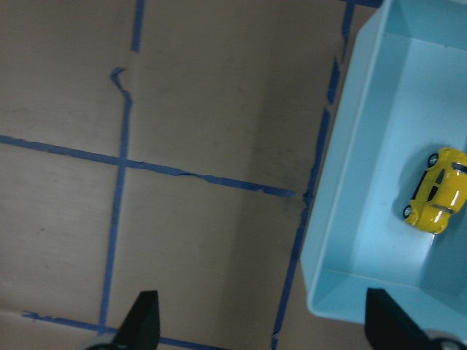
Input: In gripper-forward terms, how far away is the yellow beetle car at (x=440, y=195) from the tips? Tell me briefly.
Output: 0.224 m forward.
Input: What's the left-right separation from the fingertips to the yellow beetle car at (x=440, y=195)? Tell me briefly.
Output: Around 0.220 m right.
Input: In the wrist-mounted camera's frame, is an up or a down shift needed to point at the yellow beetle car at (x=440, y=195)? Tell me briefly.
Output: Direction: up.
